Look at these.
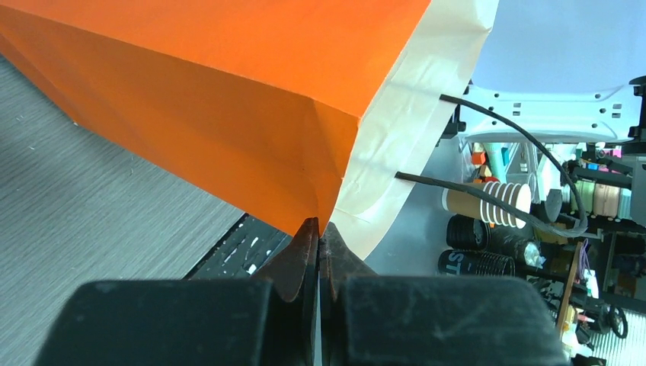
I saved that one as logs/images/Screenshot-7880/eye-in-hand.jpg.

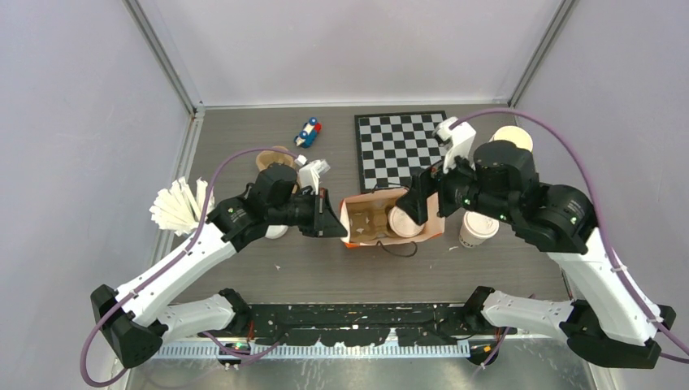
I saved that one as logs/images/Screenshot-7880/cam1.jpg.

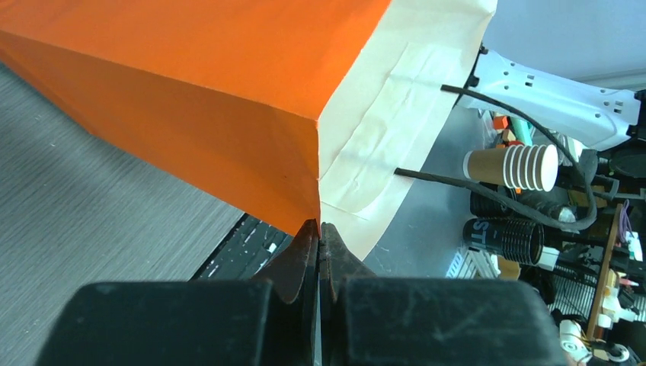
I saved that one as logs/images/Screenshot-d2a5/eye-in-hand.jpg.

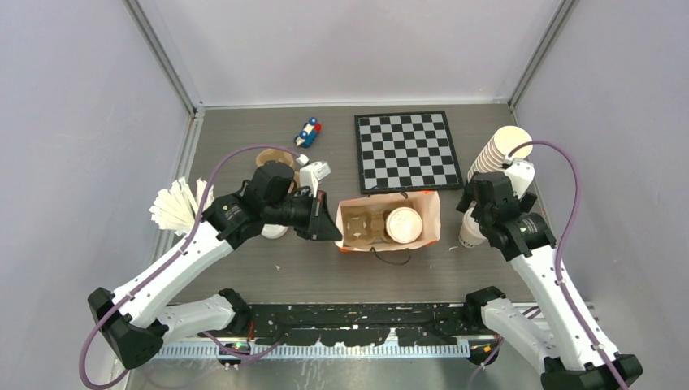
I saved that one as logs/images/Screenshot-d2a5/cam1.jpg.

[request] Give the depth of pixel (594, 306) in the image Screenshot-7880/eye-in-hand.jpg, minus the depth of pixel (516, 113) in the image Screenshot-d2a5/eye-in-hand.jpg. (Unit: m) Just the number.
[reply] 2.121
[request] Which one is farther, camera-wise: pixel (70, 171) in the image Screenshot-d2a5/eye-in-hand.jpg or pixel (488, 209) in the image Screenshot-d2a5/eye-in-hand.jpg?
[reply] pixel (488, 209) in the image Screenshot-d2a5/eye-in-hand.jpg
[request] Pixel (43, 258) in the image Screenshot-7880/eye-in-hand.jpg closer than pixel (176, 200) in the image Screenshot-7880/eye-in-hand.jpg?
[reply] Yep
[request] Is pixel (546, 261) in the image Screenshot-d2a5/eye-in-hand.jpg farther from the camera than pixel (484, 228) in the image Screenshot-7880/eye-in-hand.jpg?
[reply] Yep
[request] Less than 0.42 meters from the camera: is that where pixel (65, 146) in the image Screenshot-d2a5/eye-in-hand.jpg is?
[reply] Yep
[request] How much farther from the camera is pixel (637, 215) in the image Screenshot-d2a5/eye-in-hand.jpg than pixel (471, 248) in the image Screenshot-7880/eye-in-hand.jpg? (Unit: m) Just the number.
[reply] 2.777
